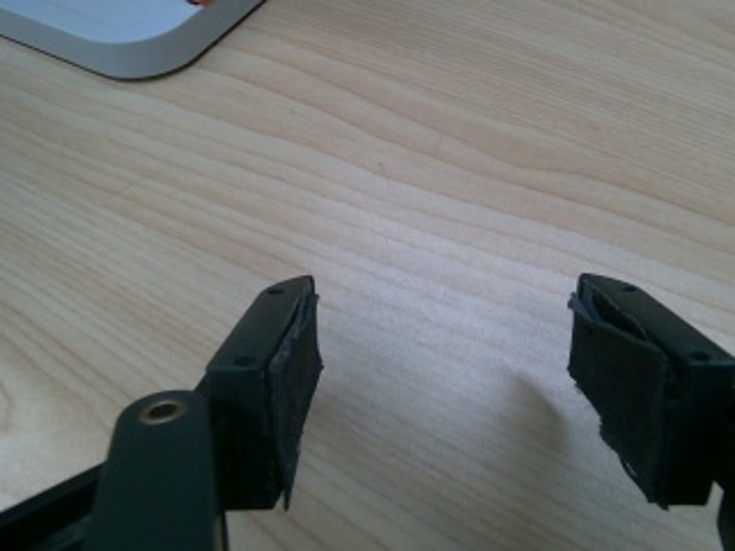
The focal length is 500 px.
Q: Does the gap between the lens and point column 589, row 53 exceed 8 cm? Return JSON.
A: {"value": true}
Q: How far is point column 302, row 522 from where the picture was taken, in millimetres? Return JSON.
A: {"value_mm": 100}
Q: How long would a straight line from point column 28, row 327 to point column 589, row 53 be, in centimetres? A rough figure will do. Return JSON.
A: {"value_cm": 19}
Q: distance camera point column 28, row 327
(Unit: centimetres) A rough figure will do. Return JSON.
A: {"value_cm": 12}
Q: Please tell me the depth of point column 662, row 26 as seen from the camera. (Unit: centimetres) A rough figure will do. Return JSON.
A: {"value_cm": 19}
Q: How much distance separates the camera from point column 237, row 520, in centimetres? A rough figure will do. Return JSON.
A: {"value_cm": 10}
